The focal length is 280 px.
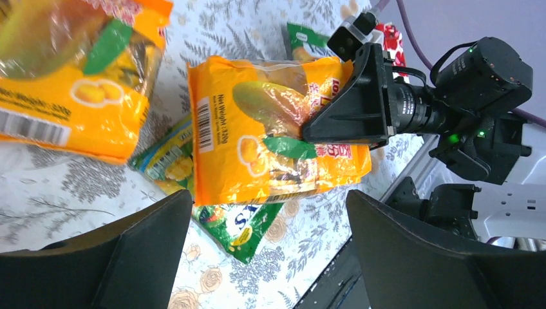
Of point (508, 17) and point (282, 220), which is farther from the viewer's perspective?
point (508, 17)

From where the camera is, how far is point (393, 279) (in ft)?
0.30

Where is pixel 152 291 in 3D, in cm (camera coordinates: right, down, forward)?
(-4.4, 4.8, 9.9)

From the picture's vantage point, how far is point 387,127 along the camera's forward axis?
25.9 centimetres

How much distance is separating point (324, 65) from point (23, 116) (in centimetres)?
24.6

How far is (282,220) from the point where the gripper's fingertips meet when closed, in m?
0.25

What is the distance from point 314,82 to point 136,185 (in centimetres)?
20.6

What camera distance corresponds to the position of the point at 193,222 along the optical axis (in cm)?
31.1

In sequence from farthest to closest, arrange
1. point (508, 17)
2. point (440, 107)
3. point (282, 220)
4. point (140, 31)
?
point (508, 17) → point (282, 220) → point (440, 107) → point (140, 31)

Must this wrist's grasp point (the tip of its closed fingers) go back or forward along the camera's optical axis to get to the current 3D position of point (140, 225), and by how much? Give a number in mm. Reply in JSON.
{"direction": "back", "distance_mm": 58}

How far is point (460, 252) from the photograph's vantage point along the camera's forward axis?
6.2 cm

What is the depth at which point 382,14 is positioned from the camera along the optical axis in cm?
64.9

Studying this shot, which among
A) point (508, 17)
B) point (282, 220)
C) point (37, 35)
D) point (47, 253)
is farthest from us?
point (508, 17)

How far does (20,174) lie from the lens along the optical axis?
0.750 feet

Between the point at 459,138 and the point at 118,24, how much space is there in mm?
359

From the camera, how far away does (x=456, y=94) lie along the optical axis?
27.7 cm

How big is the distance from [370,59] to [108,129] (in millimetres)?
243

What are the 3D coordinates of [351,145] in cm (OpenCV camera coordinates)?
(7.7, -1.2, 27.6)

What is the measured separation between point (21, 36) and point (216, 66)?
0.13 metres

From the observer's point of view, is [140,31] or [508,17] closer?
[140,31]

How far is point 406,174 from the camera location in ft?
2.00

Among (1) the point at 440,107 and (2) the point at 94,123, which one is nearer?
(2) the point at 94,123

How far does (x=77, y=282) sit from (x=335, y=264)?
425mm

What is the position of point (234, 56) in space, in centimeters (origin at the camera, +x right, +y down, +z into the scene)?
(-5.5, -13.6, 37.4)

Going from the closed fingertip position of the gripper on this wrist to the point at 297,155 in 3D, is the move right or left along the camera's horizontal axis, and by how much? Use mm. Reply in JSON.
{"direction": "right", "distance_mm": 23}

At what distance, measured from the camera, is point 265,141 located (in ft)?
0.77

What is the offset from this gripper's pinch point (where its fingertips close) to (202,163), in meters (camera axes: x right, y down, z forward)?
(-0.057, -0.014, 0.080)
